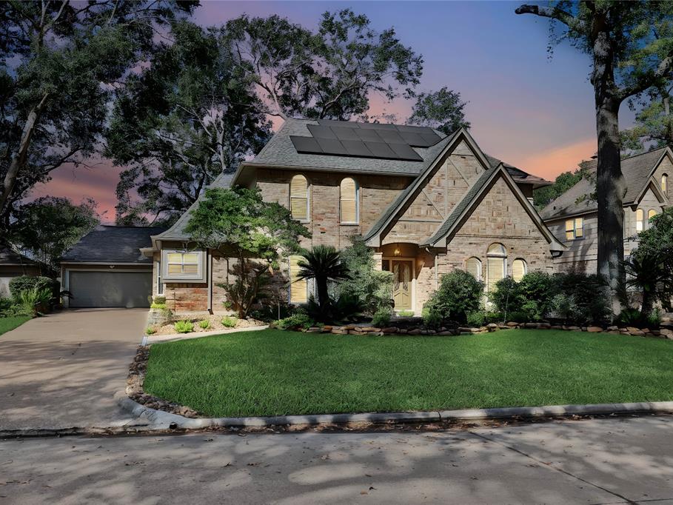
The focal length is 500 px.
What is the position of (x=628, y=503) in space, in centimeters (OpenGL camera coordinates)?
(231, -199, -404)

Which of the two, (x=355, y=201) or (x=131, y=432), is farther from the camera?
(x=355, y=201)

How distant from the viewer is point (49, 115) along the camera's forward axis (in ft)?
86.1

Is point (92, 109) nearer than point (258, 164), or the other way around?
point (258, 164)

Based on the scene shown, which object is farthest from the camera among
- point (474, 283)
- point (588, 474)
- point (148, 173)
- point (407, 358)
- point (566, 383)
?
point (148, 173)

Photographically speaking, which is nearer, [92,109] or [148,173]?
[92,109]

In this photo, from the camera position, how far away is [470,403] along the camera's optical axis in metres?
7.49

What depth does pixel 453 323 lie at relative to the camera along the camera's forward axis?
1594cm

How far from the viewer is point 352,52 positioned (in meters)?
35.4

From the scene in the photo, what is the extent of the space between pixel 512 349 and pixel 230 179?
16939 mm

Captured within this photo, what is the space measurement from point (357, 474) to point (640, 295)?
21570mm

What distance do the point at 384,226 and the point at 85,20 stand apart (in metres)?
20.1

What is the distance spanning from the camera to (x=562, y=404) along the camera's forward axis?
7583 millimetres

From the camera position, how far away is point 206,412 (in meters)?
6.93

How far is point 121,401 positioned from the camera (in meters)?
7.61

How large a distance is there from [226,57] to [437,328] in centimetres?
2748

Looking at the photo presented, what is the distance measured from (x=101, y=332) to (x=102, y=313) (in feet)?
28.5

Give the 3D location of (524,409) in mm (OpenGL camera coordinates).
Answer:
(2719, -2266, -7338)

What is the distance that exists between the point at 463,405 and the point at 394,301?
1309cm

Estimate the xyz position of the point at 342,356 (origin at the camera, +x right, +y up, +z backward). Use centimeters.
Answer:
(12, -218, -1054)

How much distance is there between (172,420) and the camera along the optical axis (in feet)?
21.9

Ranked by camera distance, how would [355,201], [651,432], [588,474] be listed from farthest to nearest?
[355,201] → [651,432] → [588,474]

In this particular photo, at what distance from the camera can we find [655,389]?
27.7 feet
